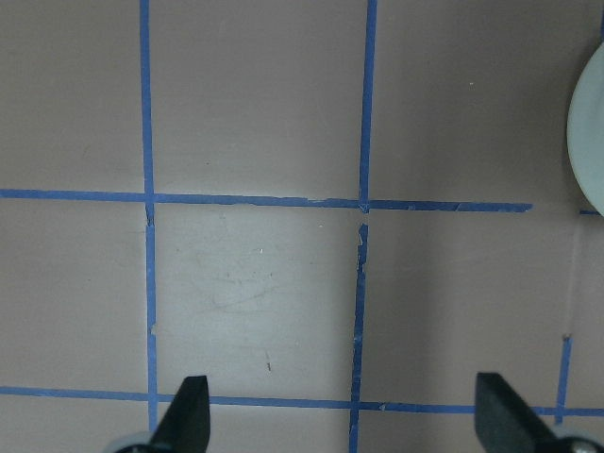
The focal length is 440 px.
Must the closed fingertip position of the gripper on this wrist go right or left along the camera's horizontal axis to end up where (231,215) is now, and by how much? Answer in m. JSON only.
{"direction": "left", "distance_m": 0.095}

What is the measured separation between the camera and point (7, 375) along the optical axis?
20.44 inches

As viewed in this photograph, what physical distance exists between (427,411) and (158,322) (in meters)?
0.332

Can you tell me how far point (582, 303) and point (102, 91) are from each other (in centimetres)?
58.0

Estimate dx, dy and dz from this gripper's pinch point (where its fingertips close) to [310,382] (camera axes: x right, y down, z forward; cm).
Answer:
(-0.6, 12.5, 35.0)

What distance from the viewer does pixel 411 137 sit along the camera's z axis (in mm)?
468

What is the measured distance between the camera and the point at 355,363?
1.660 feet

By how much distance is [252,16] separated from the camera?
45.4 cm

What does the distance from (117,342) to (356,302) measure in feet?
0.925

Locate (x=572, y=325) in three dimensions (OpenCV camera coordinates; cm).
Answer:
(30.3, 11.3, 49.5)

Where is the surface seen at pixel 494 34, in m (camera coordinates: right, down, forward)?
(0.195, -0.198, 0.451)

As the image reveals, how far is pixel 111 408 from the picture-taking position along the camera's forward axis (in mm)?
522

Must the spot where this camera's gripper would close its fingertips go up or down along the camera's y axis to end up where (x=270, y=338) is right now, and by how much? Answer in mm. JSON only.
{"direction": "down", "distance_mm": 72}

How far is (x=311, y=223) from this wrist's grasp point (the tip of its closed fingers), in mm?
329

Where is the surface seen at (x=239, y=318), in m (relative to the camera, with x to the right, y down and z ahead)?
(-0.077, 0.107, 0.502)

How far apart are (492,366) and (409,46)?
36.9 centimetres

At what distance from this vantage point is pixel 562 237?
48.0 centimetres

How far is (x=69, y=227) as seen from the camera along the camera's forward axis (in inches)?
19.34

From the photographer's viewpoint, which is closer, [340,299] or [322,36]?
[322,36]

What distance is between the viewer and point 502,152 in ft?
1.538

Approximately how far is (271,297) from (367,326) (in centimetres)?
11.5

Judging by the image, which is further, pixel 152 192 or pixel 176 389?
pixel 176 389

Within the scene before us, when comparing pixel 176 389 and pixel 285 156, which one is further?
pixel 176 389

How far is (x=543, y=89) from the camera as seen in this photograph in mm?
458

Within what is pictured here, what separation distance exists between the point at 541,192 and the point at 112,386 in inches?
21.16
